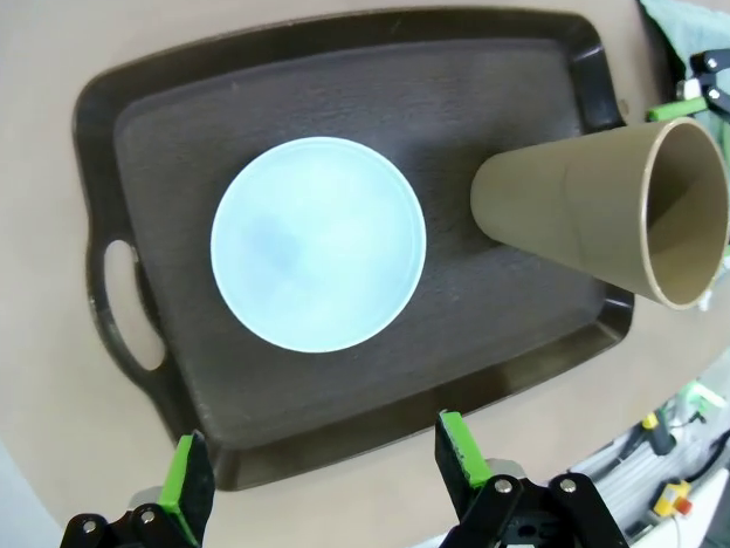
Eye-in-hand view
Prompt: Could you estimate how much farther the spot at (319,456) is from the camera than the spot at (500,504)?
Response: By about 193 millimeters.

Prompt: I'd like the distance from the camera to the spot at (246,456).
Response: That's 282 millimeters.

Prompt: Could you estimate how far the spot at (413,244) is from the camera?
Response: Roughly 235 millimeters.

